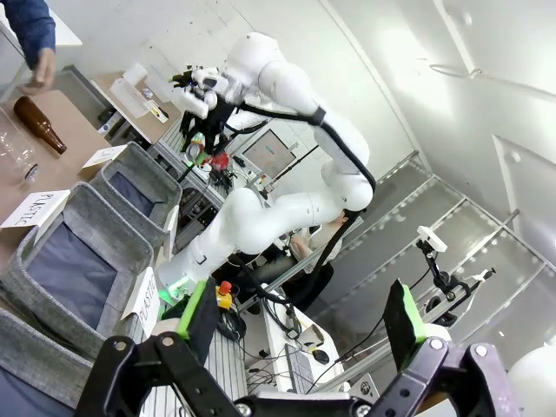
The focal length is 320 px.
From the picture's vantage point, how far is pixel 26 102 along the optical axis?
0.569m

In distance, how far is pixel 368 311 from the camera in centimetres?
318.0

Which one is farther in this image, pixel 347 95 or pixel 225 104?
pixel 347 95

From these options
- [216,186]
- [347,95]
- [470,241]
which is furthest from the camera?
[347,95]

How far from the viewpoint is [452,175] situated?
3.565 m

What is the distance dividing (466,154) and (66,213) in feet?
11.163

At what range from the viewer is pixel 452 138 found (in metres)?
2.970

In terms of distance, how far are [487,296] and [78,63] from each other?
4808 mm

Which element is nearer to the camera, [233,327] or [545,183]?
[233,327]

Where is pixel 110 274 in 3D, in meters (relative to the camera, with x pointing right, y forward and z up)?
(-0.351, 0.591, -0.129)

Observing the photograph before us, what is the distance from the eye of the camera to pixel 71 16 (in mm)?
2393

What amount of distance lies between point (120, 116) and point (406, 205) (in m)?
3.431

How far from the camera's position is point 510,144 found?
2040 millimetres

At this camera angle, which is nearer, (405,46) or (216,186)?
(216,186)

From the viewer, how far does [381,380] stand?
2.510 m

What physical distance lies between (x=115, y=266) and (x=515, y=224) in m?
3.459

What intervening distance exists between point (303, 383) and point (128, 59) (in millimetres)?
3390

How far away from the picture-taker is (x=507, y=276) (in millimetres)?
2398

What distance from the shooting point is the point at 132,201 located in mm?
838

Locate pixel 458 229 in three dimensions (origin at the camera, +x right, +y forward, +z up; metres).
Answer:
(1.971, 3.066, -0.177)

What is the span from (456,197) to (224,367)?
343.5 cm

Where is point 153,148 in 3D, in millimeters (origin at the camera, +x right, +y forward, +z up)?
(-764, 1807, 396)

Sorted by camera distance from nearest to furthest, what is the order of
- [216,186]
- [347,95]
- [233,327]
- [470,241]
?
[233,327]
[216,186]
[470,241]
[347,95]
